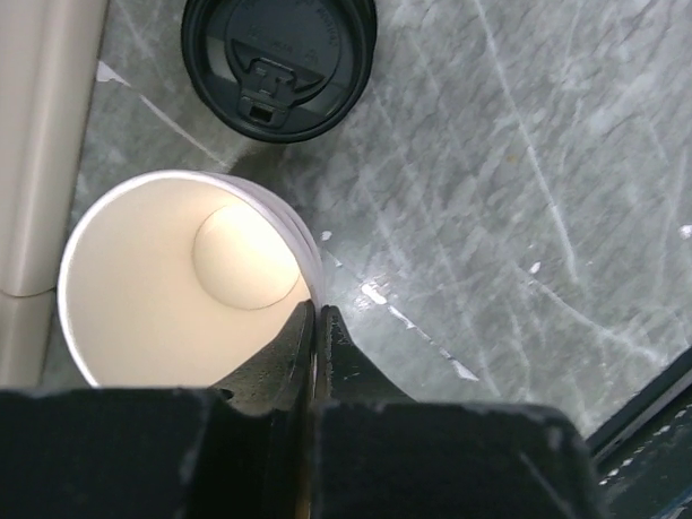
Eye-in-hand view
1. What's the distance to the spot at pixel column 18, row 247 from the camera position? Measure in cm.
24.7
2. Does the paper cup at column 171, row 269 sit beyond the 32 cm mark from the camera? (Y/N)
N
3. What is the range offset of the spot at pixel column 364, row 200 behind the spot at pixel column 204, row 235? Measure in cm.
8.8
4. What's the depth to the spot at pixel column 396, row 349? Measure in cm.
30.8
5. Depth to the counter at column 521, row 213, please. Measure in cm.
29.0
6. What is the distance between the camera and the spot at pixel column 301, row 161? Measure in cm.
27.2
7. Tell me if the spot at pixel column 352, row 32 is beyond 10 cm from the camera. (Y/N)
Y
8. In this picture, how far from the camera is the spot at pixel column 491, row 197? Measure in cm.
28.6
